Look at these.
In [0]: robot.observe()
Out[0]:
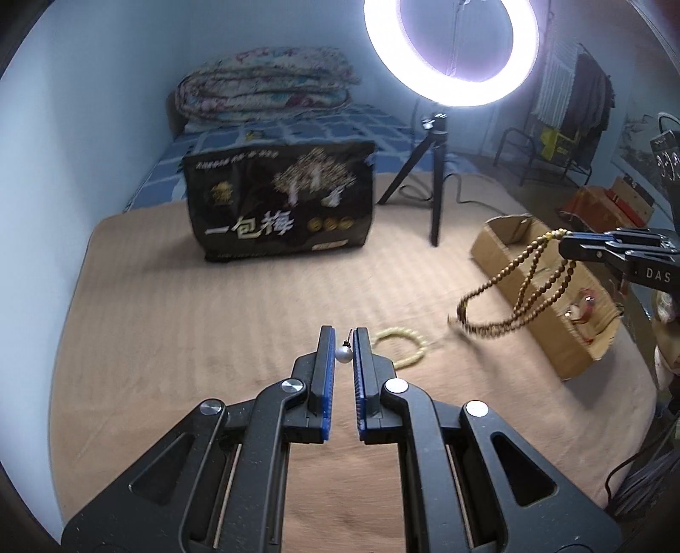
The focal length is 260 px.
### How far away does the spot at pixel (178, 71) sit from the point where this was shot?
0.659m

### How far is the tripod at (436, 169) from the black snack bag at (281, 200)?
0.229m

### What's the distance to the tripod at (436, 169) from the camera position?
0.352m

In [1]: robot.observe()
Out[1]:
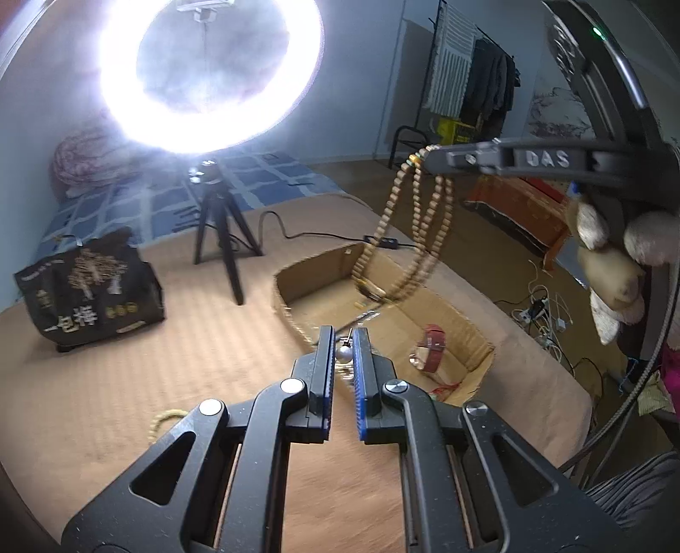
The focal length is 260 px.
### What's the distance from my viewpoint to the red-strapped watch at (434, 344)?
0.267m

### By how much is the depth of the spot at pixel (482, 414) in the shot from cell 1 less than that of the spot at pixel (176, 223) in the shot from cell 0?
0.316m

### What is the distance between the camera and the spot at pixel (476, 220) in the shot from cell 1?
1.447m

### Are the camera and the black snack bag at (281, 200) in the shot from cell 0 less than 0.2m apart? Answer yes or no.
no

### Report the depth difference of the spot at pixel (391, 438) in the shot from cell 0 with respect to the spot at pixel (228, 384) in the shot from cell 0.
-0.149m

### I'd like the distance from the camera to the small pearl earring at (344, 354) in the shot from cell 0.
0.109m

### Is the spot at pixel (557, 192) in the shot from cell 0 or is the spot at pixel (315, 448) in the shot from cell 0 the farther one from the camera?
the spot at pixel (557, 192) in the shot from cell 0

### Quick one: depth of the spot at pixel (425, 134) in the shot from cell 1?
1.569m

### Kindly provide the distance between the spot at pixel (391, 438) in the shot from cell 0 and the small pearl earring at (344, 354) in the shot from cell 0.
0.047m

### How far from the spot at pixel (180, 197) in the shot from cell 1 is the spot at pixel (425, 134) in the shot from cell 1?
1.584m

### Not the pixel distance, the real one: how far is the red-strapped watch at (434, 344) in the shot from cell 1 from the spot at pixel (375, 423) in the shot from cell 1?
0.223m

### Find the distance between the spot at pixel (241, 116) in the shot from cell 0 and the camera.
0.823m

